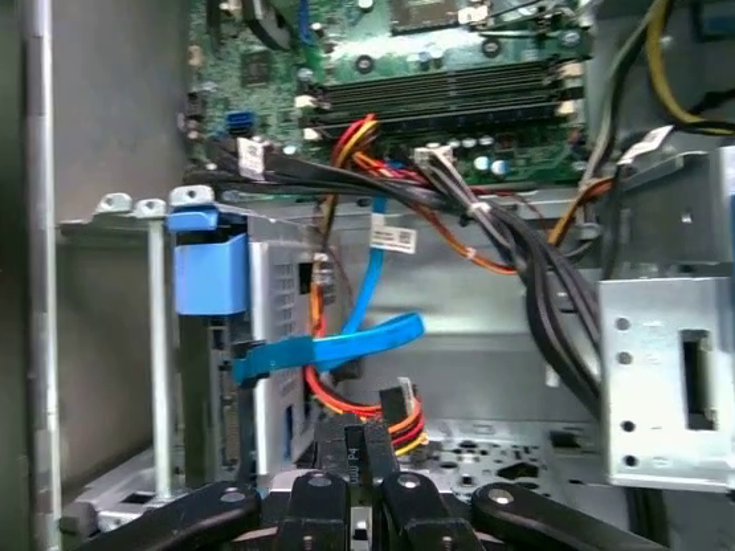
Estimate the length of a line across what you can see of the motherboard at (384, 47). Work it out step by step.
Physical size ≈ 25.0 cm
Edges: (188, 45), (589, 51)
Size in the image = √((589 - 188)² + (51 - 45)²) = 401 px
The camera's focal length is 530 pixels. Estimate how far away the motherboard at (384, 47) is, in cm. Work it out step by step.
Distance from the camera = focal length · physical size / size in the image = 530 · 25.0 / 401 = 33.0 cm
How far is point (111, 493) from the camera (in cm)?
21.4
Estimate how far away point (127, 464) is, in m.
0.24
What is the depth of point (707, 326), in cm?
14.8
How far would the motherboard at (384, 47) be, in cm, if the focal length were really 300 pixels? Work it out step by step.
Distance from the camera = focal length · physical size / size in the image = 300 · 25.0 / 401 = 18.7 cm
